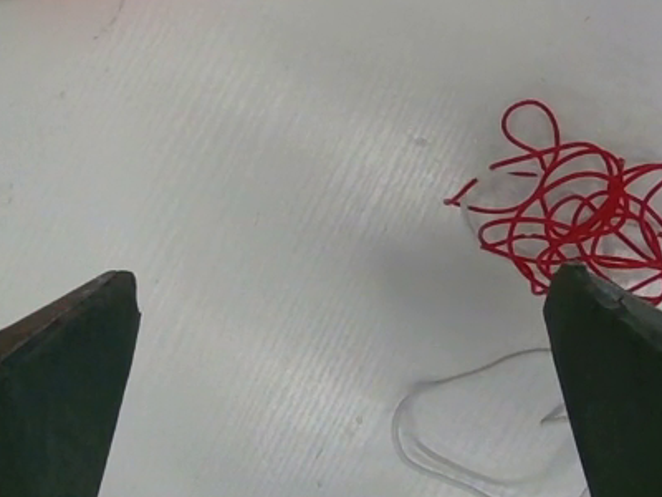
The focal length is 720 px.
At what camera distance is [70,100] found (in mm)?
345

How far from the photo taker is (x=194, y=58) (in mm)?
329

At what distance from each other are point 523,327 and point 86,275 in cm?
20.6

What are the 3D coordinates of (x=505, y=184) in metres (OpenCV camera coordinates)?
(0.074, -0.027, 0.301)

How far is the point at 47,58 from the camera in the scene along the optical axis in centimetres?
34.7

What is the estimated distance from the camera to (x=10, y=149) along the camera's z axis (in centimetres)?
35.5

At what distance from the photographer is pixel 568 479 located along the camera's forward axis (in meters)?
0.304

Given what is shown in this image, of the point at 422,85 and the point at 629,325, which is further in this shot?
the point at 422,85

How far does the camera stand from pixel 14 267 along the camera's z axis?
0.359 m

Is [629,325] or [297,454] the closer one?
[629,325]

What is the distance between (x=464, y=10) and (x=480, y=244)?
100 mm

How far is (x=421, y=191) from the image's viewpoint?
0.309 metres

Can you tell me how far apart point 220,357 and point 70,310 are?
223 millimetres

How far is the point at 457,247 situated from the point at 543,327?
0.160ft

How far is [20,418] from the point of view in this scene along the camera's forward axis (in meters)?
0.099

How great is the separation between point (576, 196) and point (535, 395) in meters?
0.085

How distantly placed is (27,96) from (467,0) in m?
0.217

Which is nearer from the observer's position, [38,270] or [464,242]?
[464,242]

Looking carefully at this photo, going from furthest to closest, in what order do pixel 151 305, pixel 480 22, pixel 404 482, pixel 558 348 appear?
pixel 151 305
pixel 404 482
pixel 480 22
pixel 558 348

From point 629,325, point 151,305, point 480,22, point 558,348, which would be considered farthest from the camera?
point 151,305

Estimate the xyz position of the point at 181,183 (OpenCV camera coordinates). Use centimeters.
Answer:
(-7.0, -3.1, 33.5)

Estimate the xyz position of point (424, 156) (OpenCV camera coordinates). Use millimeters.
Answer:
(41, -40, 308)

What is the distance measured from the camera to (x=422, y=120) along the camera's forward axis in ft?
1.007
